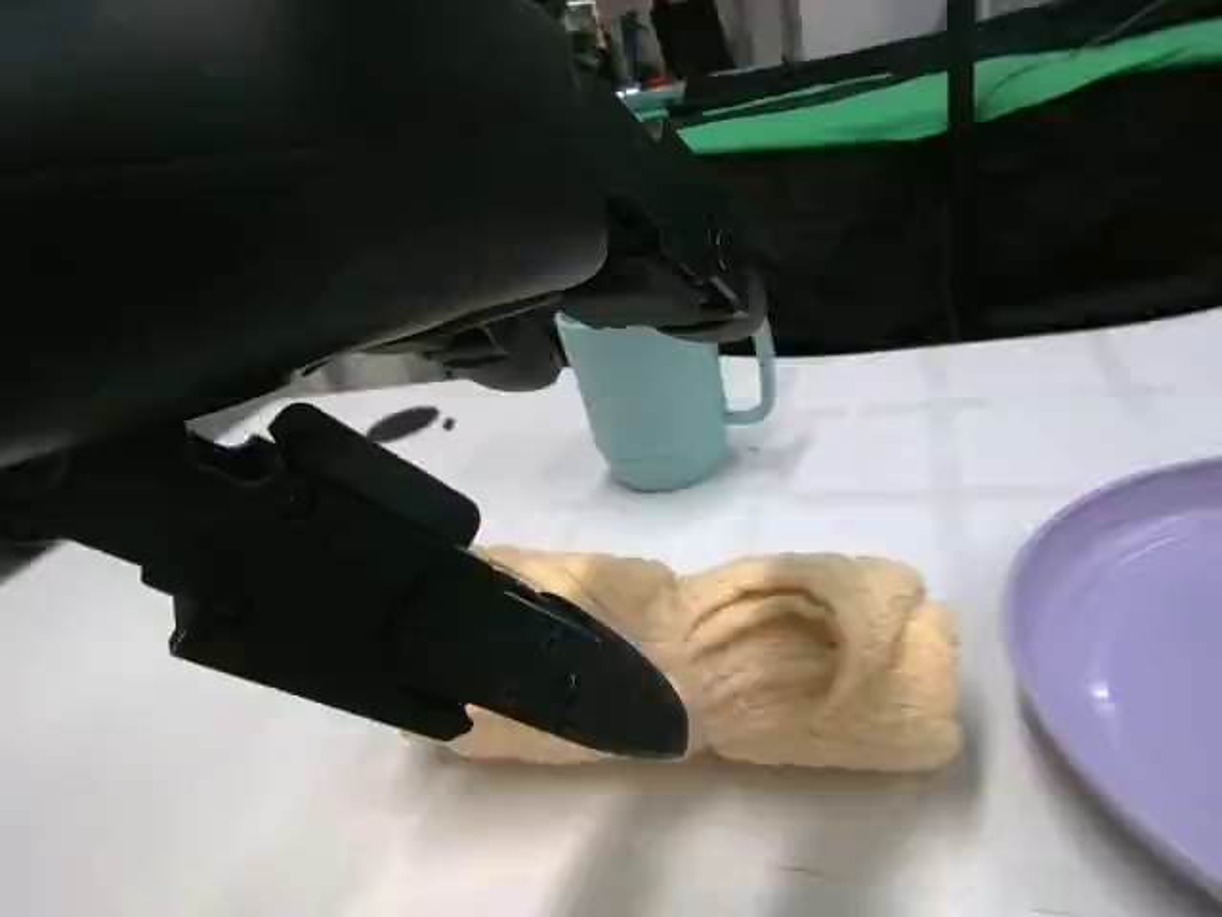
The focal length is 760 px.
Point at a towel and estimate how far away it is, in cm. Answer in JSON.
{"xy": [764, 660], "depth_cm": 20.6}
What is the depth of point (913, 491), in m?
0.354
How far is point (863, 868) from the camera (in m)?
0.200
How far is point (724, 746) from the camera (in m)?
0.216
